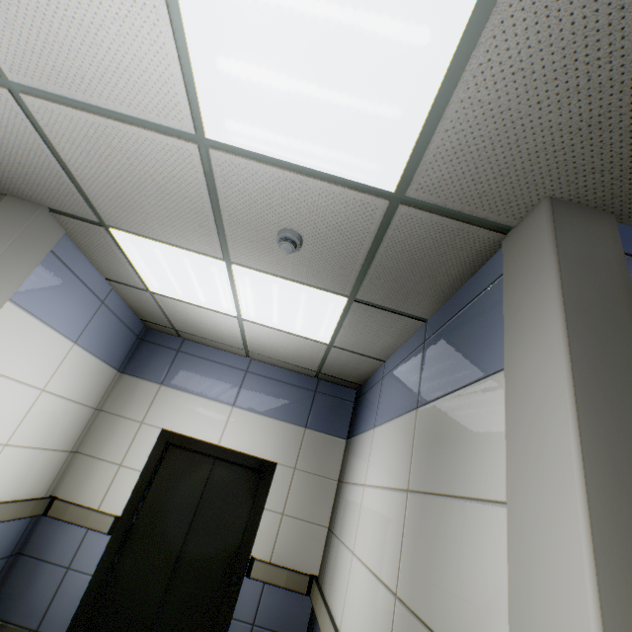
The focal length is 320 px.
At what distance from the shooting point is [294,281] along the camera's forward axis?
2465 mm

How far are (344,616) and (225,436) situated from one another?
7.41ft

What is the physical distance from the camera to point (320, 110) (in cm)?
128

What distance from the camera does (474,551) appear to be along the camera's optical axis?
118 cm

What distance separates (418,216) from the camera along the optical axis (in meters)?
1.61

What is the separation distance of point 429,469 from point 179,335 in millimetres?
3777

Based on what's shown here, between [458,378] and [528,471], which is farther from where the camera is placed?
[458,378]

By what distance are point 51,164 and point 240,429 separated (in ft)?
10.7

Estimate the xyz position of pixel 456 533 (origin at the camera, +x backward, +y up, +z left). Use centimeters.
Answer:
(-131, -91, -58)

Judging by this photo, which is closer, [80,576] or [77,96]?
[77,96]

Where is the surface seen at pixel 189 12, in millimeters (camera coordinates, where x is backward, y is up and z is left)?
(-1107, 1064, 445)

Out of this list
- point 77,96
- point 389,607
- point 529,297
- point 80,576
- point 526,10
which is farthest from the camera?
point 80,576

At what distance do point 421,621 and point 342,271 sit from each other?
1.84 m

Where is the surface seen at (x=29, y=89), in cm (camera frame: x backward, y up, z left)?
(-157, 113, 143)

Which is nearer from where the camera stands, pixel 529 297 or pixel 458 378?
pixel 529 297

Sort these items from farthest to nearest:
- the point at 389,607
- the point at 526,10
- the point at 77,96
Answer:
the point at 389,607, the point at 77,96, the point at 526,10

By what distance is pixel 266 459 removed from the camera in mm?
3916

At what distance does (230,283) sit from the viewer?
2762 mm

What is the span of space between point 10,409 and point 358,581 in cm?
314

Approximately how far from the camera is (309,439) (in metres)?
4.11

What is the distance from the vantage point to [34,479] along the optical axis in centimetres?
320

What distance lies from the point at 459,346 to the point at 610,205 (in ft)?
2.90

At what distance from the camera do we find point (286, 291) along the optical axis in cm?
260
